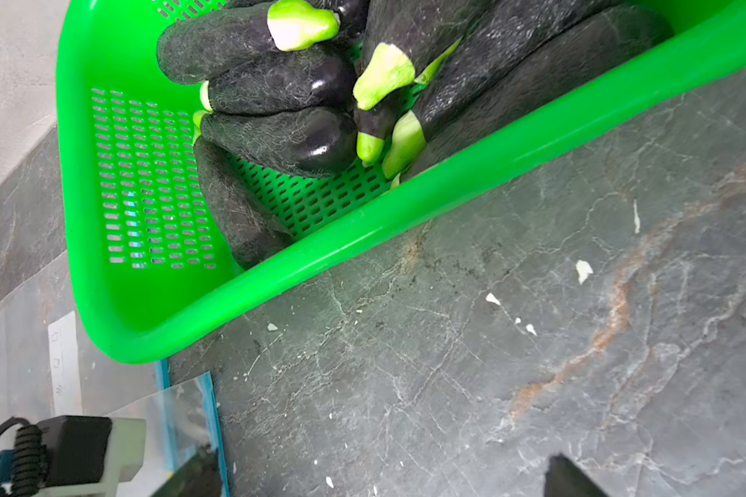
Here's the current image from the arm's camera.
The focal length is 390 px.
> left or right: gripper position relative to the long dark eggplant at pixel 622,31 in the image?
left
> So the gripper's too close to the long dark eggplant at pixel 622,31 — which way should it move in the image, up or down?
down
